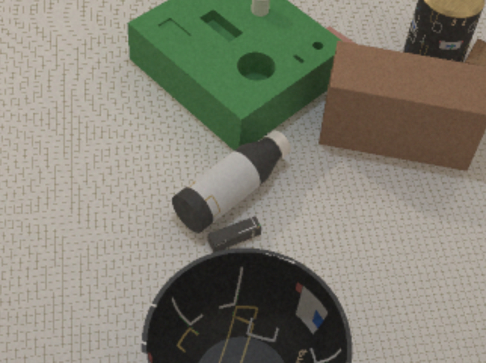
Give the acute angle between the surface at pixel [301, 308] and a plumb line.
23°
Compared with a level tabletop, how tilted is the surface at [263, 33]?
0°
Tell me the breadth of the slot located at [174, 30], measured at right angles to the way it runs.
1.9 centimetres
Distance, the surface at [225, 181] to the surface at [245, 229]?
5.2 centimetres
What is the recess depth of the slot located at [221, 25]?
1.7 centimetres
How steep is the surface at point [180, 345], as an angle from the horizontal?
51°
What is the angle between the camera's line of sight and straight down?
35°
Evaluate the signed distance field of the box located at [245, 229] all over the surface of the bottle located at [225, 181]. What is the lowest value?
0.5 centimetres
